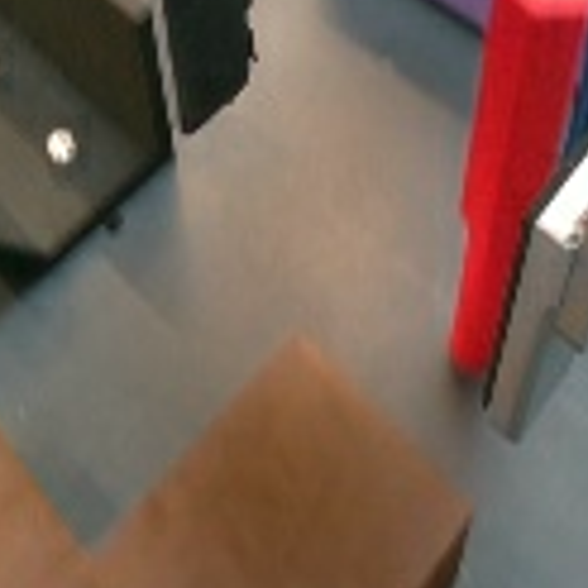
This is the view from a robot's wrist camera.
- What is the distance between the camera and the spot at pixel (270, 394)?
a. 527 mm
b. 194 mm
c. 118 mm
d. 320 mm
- b. 194 mm
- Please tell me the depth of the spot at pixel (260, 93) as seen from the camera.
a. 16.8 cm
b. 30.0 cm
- b. 30.0 cm
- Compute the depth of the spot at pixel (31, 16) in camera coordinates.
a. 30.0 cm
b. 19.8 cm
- a. 30.0 cm
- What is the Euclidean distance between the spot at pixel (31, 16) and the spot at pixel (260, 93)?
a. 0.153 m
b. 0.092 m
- b. 0.092 m
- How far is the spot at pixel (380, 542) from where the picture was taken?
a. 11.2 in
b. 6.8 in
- b. 6.8 in
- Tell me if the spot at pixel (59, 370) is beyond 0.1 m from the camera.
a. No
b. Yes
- b. Yes
